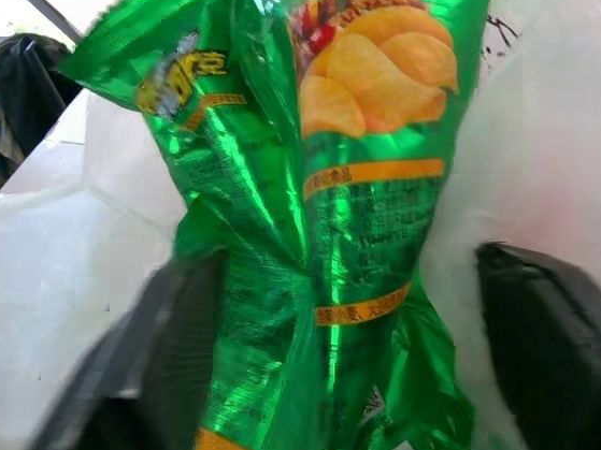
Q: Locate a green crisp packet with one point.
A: (328,183)
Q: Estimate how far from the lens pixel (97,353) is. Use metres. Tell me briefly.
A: Roughly 0.066 m from the viewpoint.
